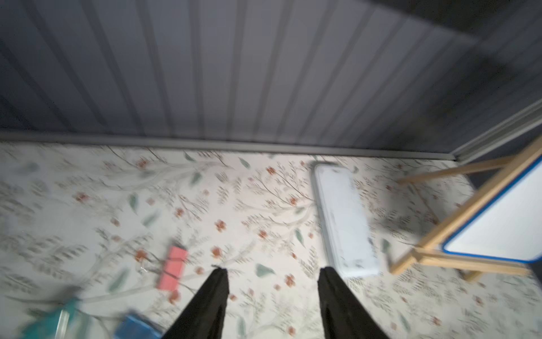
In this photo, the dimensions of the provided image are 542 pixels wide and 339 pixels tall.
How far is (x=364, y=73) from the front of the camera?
1.108 ft

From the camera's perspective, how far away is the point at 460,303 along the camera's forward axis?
1.200 feet

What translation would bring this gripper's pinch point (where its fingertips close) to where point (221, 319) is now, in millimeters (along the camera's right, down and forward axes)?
(-21, 10, -14)

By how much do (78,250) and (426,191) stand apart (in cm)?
70.7

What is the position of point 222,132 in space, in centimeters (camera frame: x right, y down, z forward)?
(-10.6, -7.4, 41.5)

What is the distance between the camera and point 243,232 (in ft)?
1.071

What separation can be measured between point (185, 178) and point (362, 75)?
0.363 meters

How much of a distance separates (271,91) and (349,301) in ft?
1.070

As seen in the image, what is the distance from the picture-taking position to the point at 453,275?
1.289ft

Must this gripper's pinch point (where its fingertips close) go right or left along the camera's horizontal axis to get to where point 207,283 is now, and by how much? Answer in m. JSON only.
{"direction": "left", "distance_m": 0.027}

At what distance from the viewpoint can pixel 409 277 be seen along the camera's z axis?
1.198ft

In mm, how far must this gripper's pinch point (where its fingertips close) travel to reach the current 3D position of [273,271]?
238

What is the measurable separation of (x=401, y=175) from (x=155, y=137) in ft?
1.953

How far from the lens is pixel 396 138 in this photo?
0.523 metres

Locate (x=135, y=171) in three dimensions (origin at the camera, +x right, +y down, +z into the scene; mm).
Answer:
(-234, 3, 330)

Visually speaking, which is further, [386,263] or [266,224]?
[386,263]

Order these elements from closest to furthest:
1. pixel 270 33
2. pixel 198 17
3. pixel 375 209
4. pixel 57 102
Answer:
pixel 198 17 < pixel 270 33 < pixel 57 102 < pixel 375 209

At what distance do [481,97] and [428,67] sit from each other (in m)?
0.209

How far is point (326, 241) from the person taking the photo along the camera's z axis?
13.59 inches

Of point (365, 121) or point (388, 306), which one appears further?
point (365, 121)

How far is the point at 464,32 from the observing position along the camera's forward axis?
299mm

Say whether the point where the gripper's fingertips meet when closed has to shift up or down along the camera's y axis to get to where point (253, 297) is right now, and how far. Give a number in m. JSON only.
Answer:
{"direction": "down", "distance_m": 0.130}

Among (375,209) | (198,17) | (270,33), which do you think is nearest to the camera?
(198,17)

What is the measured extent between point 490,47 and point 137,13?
54.8 centimetres

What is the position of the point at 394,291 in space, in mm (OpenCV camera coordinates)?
(224, 207, 344)

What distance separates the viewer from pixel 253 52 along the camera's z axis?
0.283m
